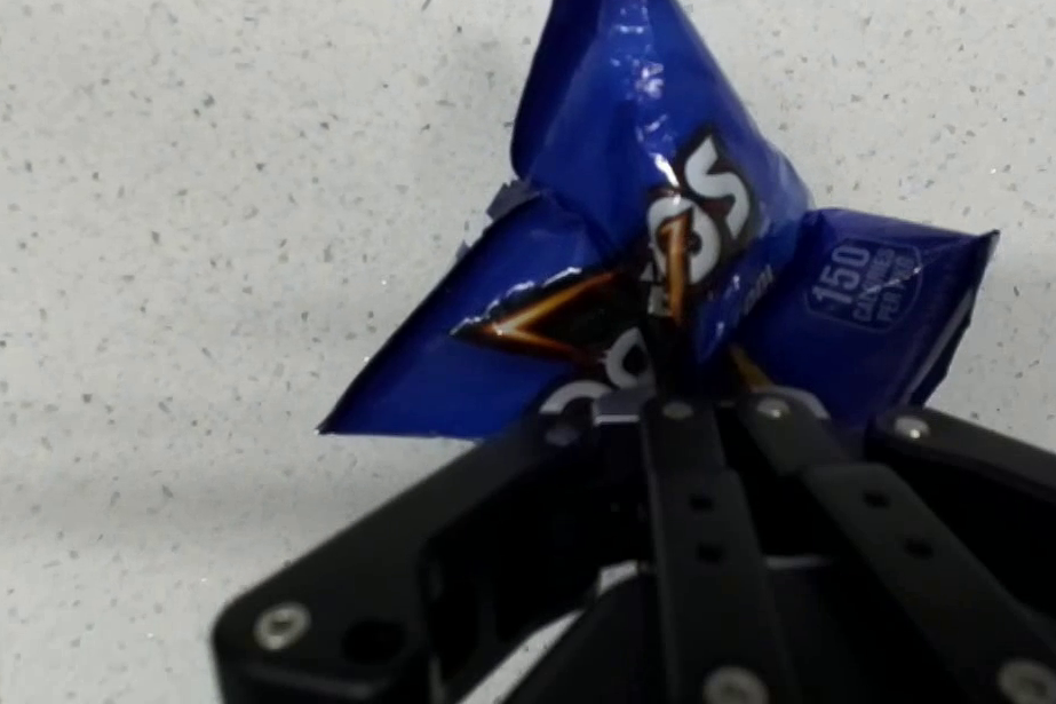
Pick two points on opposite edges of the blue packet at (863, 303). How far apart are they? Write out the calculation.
Physical span ≈ 3.3 cm
Endpoints: (792, 264), (953, 353)
Span in pixels = √((953 − 792)² + (353 − 264)²) = 184 px
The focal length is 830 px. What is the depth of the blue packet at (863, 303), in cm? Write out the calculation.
Distance from the camera = focal length × physical span ÷ span in pixels = 830 × 3.3 ÷ 184 = 14.9 cm
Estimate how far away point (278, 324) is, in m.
0.247
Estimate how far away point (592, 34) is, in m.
0.147
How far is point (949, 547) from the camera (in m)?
0.086
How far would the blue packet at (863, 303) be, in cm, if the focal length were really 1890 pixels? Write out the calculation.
Distance from the camera = focal length × physical span ÷ span in pixels = 1890 × 3.3 ÷ 184 = 33.9 cm
